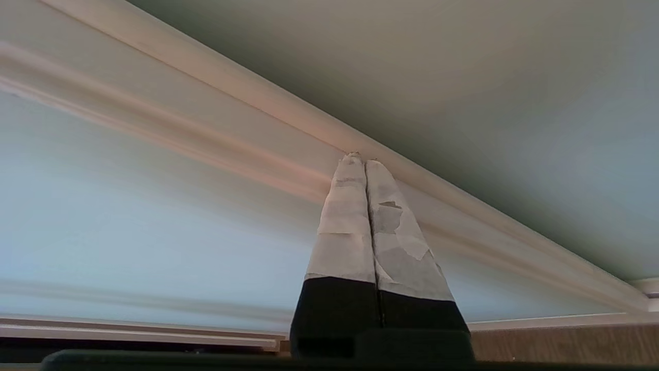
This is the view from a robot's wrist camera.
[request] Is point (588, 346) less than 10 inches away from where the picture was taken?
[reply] No
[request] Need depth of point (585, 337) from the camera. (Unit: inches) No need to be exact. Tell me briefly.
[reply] From where the picture was taken, point (585, 337) is about 23 inches away.
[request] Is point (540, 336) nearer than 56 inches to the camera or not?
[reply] Yes
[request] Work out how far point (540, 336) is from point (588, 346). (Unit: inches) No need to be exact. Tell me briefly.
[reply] Straight-line distance, point (540, 336) to point (588, 346): 3 inches.
